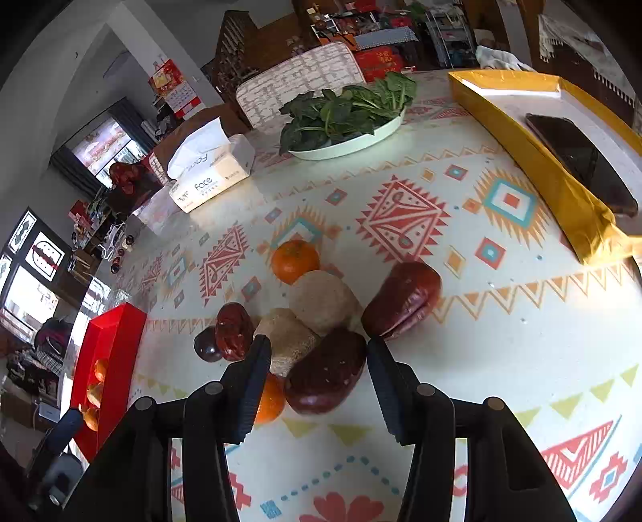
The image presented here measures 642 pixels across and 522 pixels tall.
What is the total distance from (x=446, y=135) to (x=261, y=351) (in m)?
0.266

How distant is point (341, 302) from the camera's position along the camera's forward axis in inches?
4.90

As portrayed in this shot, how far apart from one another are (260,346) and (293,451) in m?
0.071

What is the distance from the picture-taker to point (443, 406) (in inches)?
2.57

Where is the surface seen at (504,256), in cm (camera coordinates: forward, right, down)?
(12.1, 11.7, -1.3)

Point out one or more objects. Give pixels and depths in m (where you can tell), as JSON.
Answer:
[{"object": "dark red fruit", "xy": [325, 372], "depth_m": 0.106}, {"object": "wrinkled red date", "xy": [233, 329], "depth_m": 0.154}, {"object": "orange", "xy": [271, 400], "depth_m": 0.117}, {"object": "tissue box", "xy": [209, 169], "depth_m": 0.313}, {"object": "yellow box", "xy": [554, 177]}]

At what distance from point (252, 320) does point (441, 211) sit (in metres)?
0.164

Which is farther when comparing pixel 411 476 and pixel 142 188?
pixel 142 188

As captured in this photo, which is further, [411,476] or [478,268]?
[478,268]

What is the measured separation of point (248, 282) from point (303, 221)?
74 millimetres

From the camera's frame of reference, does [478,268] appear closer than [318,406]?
No

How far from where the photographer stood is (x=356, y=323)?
5.19 inches

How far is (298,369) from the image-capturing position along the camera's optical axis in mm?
112

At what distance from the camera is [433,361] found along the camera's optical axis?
4.46 inches

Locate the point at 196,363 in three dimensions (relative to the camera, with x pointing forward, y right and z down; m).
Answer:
(0.184, -0.104, 0.074)

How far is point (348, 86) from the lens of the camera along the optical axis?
0.732 ft

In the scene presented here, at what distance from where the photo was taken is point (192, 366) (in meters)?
0.185

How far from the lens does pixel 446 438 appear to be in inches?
2.03
